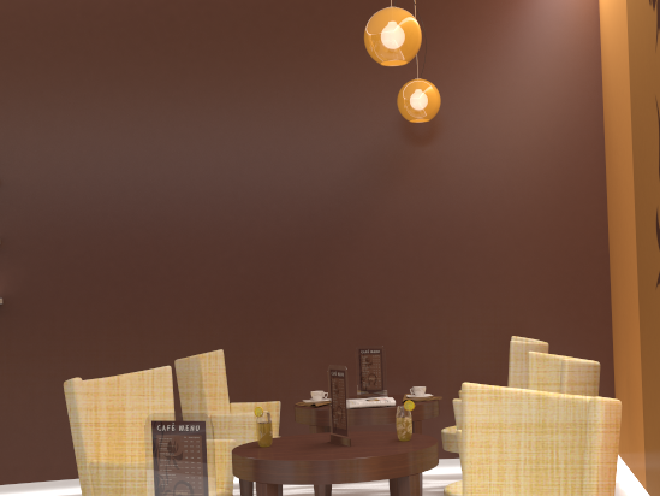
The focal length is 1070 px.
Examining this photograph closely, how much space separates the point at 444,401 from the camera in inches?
306

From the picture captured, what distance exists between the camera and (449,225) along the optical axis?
25.7 feet

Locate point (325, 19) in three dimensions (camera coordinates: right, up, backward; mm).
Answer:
(-30, 1673, -7982)

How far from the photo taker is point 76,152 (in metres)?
7.83

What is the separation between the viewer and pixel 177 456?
8.85 ft

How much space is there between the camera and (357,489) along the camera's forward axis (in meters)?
7.23

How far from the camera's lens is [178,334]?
784cm

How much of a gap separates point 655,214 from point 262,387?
3495mm

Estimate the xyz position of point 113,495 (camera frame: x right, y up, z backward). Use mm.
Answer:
(-875, -1001, -4320)

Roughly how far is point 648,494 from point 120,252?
406cm

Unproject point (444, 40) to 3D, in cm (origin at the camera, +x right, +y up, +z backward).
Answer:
(84, 152, -790)

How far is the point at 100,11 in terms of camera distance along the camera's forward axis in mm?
7920

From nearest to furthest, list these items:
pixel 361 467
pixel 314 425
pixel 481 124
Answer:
pixel 361 467 → pixel 314 425 → pixel 481 124

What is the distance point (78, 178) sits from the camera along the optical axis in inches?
308

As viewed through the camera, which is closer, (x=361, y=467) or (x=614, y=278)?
(x=361, y=467)

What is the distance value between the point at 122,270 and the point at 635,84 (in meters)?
3.87

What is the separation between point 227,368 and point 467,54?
2896mm

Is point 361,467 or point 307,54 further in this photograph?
point 307,54

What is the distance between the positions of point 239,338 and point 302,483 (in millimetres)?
3854

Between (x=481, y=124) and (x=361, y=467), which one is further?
(x=481, y=124)

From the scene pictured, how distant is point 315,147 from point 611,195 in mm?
2171

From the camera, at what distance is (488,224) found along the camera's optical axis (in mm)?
7794

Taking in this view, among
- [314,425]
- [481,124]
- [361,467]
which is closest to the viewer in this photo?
[361,467]
